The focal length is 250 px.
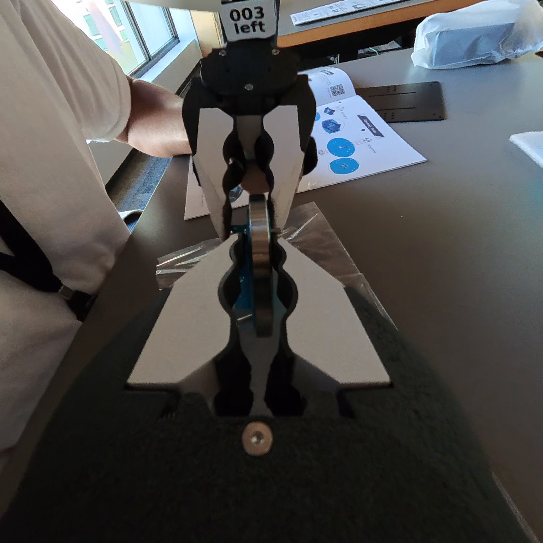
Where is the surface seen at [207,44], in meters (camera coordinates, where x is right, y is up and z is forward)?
(-0.999, 3.487, 3.738)

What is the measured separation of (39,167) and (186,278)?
211mm

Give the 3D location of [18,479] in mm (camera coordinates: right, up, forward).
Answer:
(-164, -134, 161)

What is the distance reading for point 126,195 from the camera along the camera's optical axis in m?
1.800

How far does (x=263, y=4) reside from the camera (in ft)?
0.534

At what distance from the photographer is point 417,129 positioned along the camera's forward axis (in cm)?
33.3

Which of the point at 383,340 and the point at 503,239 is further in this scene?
the point at 503,239

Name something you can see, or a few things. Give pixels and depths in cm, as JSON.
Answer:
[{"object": "illustrated instruction booklet", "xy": [361, 149], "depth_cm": 32.6}, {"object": "black perforated plate", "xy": [407, 100], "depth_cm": 38.4}]

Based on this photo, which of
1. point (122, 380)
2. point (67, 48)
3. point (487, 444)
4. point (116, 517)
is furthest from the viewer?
point (67, 48)

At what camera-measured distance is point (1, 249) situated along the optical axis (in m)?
0.178

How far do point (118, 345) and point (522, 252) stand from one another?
0.896 feet

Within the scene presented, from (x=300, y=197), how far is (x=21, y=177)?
25.1 centimetres

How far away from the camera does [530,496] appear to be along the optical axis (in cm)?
12.6

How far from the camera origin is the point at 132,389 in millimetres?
62

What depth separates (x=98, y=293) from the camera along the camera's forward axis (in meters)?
0.250

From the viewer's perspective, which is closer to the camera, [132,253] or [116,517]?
[116,517]

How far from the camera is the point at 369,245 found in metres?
0.231

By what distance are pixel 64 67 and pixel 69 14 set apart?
2962 mm
